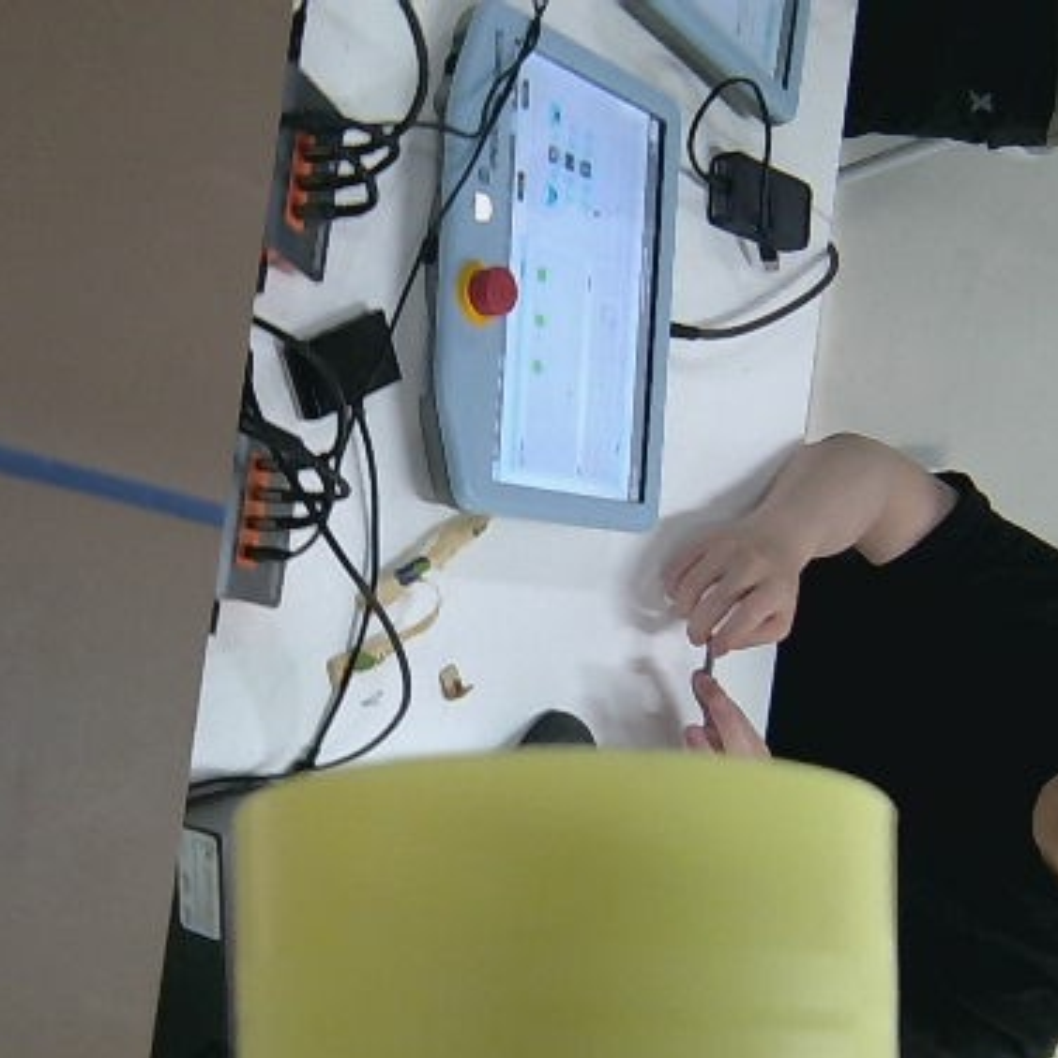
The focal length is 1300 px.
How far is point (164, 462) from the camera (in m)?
0.513
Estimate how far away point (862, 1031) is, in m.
0.099
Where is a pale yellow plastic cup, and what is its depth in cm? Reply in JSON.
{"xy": [566, 997], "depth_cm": 9.0}
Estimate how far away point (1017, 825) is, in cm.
114.8
